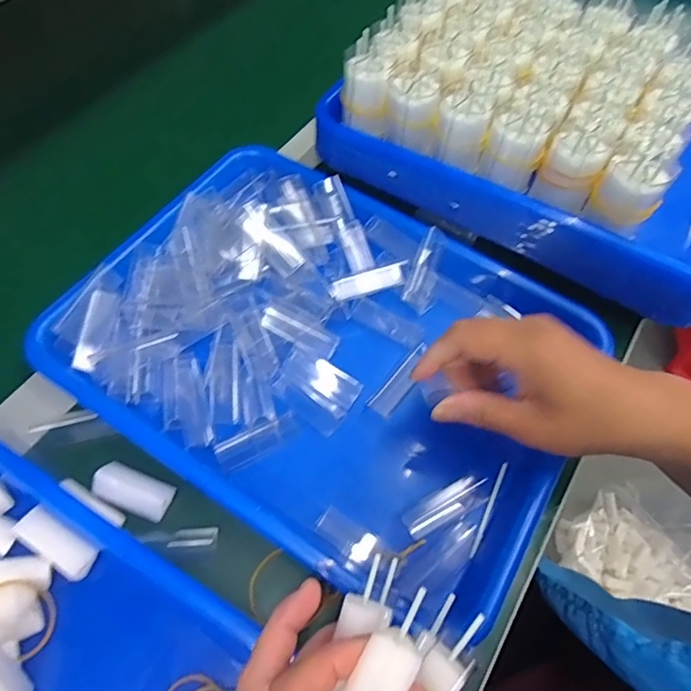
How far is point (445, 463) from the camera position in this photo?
0.329m

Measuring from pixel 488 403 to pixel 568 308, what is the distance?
0.438 feet

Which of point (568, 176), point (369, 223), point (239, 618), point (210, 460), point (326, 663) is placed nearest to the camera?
point (326, 663)

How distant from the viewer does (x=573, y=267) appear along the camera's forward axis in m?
0.380

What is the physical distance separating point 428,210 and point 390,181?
38 millimetres

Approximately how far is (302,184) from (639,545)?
913 millimetres

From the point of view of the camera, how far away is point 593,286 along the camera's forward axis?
38.2cm

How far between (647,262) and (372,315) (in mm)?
188

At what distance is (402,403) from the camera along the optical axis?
346 millimetres

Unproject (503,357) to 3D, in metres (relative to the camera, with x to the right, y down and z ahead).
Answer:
(0.083, 0.006, 0.272)

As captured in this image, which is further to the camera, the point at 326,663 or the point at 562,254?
the point at 562,254

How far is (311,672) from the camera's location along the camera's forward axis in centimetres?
18.2

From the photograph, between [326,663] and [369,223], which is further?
[369,223]

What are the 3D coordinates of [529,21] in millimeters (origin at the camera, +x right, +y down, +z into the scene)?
(143, -253, 409)

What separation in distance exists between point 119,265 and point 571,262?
0.320m

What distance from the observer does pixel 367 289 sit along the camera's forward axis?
0.388 m

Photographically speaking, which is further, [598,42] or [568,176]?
[598,42]

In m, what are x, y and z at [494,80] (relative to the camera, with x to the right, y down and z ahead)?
(0.108, -0.193, 0.380)

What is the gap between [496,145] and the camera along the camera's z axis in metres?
0.365

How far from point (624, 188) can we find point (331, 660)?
0.320 metres

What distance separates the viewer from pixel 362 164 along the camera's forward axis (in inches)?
16.25

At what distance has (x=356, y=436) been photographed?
1.102 feet

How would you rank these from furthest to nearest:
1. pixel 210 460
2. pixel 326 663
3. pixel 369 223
1. pixel 369 223
2. pixel 210 460
3. pixel 326 663
